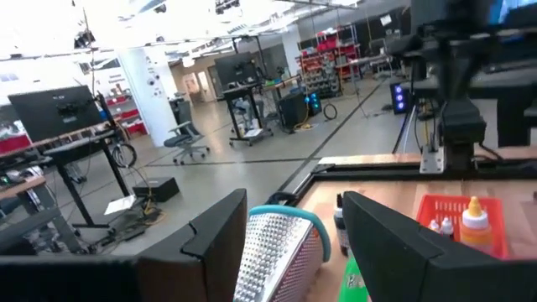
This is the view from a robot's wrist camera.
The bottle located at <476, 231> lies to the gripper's right.
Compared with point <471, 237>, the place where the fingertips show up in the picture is higher.
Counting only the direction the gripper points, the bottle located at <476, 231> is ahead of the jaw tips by 20 cm.
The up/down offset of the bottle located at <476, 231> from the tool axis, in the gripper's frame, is 16 cm down.
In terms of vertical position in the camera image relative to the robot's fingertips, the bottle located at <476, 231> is further down.
